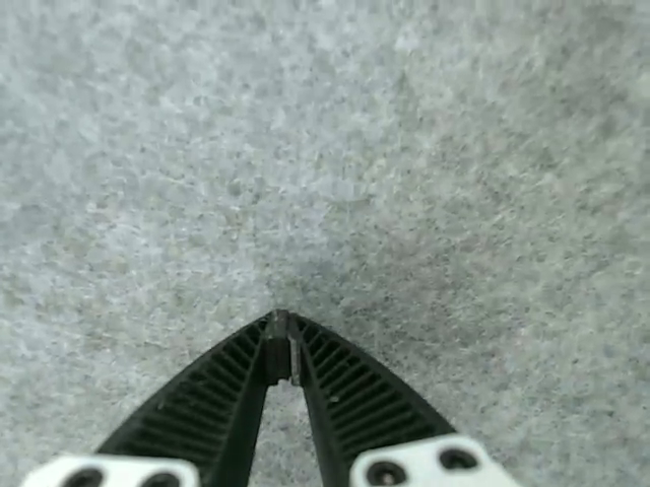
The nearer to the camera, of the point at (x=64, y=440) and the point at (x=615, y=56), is the point at (x=615, y=56).
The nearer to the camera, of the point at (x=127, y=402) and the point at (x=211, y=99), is the point at (x=211, y=99).
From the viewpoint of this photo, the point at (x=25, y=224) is 11.1 centimeters away.
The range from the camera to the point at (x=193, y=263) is 11.5 centimeters.
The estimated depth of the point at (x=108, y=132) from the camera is 10.5 centimeters.
